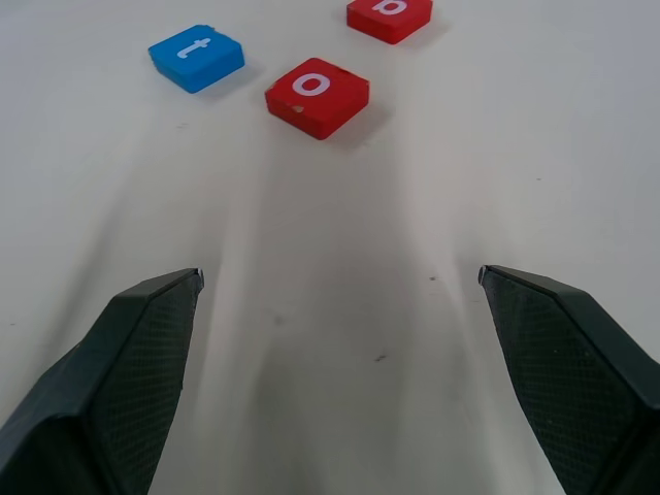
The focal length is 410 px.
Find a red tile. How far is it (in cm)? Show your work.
Location: (320, 95)
Edge pixels: (283, 77), (353, 115)
Size in the image = √((353 − 283)² + (115 − 77)²) = 80 px
True size ≈ 3.4 cm
Distance = focal length × true size ÷ size in the image = 410 × 3.4 ÷ 80 = 17.4 cm
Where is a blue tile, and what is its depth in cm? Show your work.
Location: (200, 56)
Edge pixels: (163, 74), (232, 40)
Size in the image = √((232 − 163)² + (74 − 40)²) = 77 px
True size ≈ 3.5 cm
Distance = focal length × true size ÷ size in the image = 410 × 3.5 ÷ 77 = 18.6 cm
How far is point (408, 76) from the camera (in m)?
0.181
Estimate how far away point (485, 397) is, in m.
0.103
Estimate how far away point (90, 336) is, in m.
0.065
